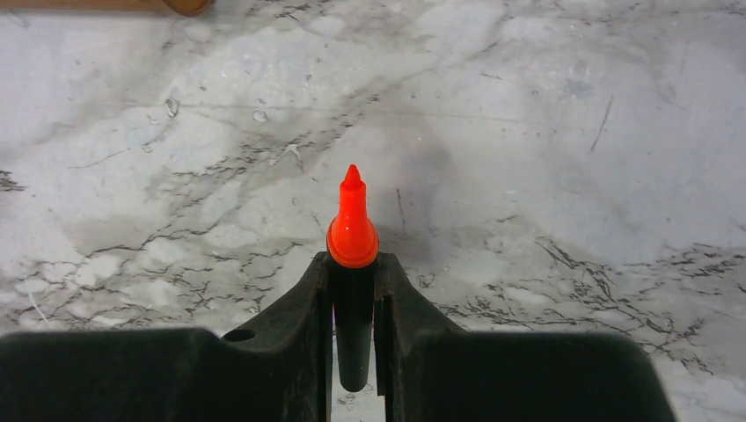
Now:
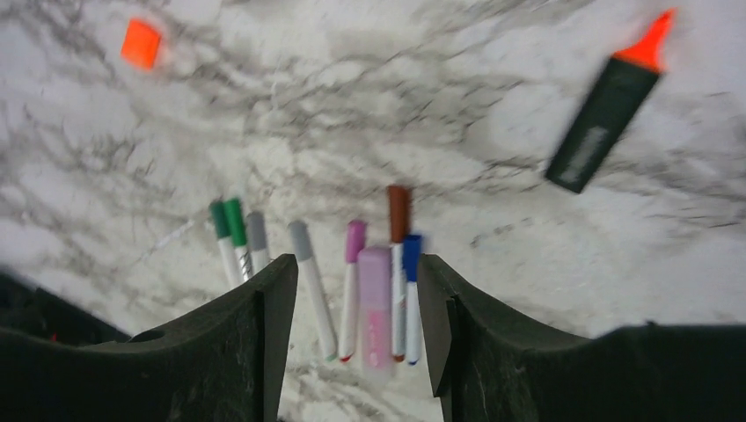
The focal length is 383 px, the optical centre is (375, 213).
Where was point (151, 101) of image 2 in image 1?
out of view
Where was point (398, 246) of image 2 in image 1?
out of view
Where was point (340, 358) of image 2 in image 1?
out of view
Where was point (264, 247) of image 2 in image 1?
out of view
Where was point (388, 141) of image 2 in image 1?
hidden
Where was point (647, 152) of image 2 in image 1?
[463, 292]
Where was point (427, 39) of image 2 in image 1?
[173, 215]
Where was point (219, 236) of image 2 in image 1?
out of view
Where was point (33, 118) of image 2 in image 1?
out of view
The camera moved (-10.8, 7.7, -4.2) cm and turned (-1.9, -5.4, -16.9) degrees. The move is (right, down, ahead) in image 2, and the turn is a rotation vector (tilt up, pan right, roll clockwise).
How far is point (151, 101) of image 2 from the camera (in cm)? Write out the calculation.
Match in image 1: out of view, so can't triangulate
Estimated depth ≈ 32.3 cm
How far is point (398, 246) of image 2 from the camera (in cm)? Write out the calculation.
Match in image 1: out of view, so can't triangulate
Estimated depth ≈ 27.1 cm
